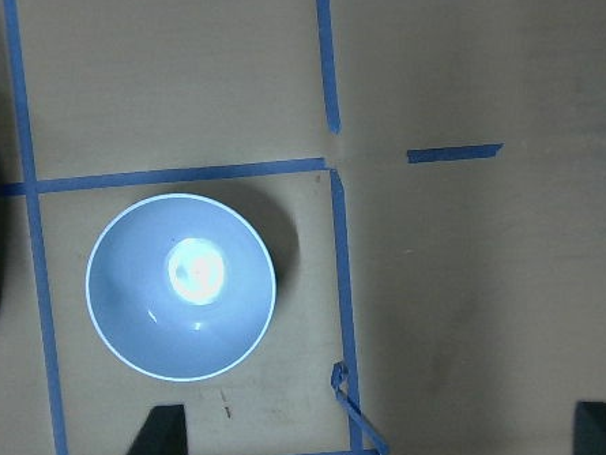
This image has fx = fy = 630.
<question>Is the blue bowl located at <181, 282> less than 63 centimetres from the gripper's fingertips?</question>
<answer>Yes.</answer>
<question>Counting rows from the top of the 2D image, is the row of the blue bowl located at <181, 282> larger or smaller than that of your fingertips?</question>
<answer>Smaller.</answer>
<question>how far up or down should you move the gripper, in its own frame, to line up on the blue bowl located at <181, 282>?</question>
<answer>Down: 5.7 centimetres.</answer>
